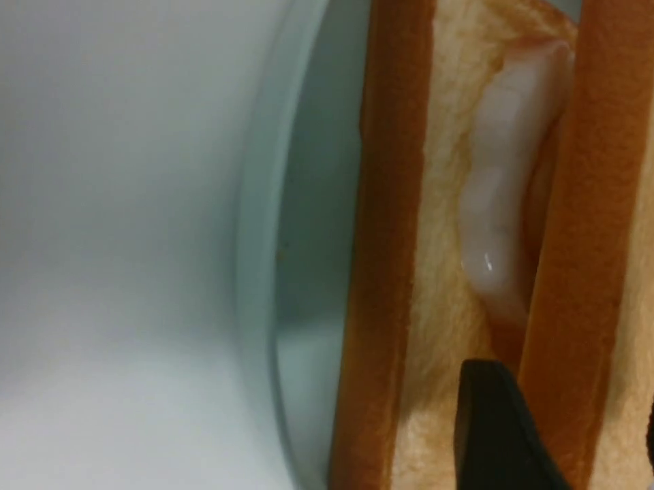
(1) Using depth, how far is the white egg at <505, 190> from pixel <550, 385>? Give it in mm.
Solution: 38
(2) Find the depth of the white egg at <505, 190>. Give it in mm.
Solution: 119
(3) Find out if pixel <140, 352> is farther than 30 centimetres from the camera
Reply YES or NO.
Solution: NO
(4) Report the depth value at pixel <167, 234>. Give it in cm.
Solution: 10.7
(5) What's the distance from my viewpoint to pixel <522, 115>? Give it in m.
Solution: 0.118
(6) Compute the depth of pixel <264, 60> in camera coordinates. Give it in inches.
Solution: 4.5
